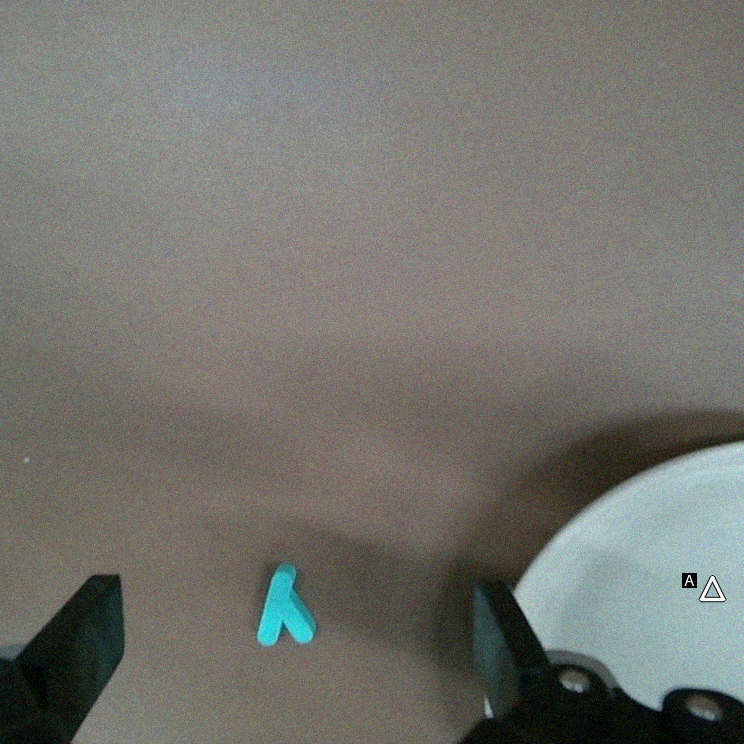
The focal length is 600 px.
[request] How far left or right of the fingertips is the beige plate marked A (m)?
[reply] 0.152 right
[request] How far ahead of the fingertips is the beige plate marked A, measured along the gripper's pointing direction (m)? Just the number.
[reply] 0.059
